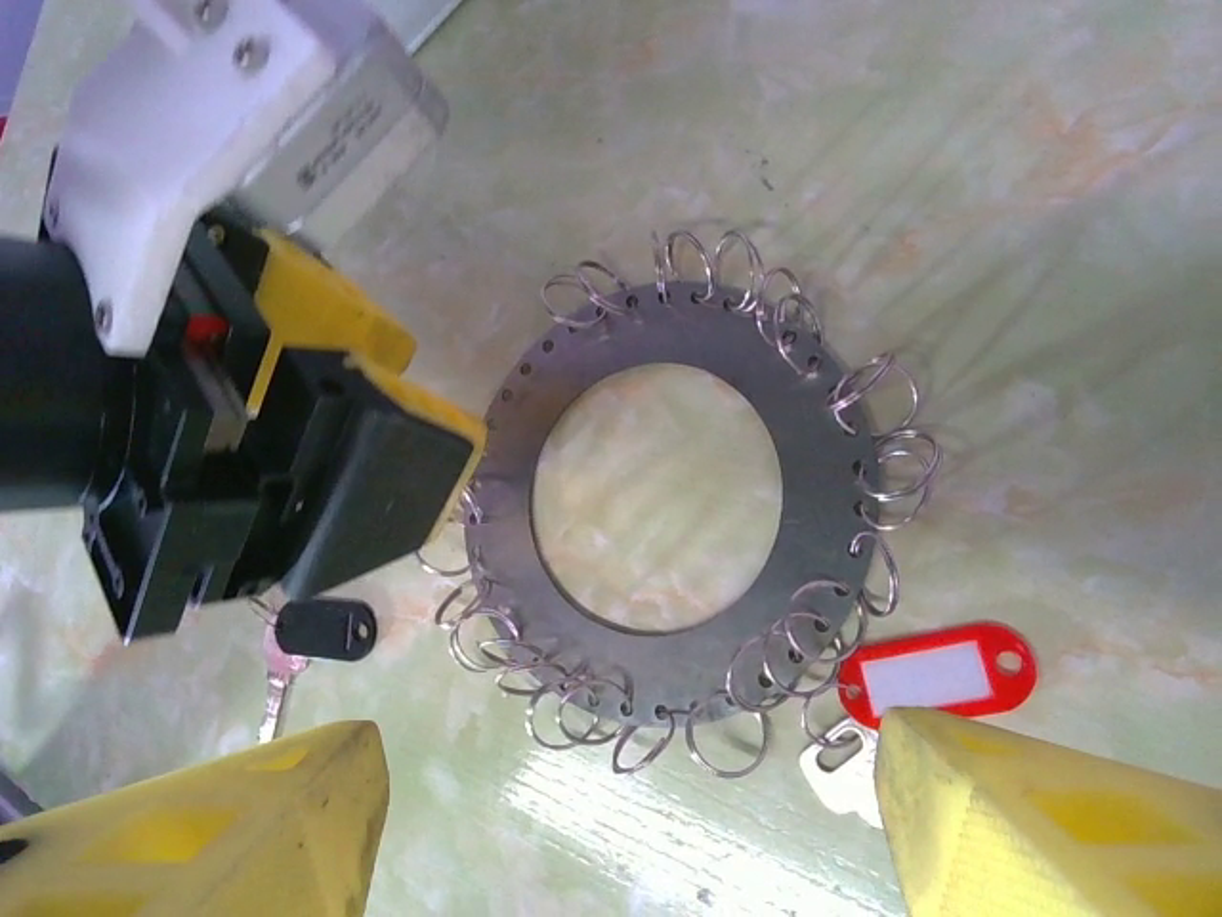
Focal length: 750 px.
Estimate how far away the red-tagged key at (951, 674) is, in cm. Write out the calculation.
Actual span ≈ 4.9 cm
Edge pixels: (839, 690), (1036, 662)
Span in pixels = √((1036 - 839)² + (690 - 662)²) = 199 px
Depth = focal length × actual span / span in pixels = 750 × 4.9 / 199 = 18.5 cm
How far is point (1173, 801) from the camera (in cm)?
6.6
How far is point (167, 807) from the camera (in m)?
0.07
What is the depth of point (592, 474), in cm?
24.8
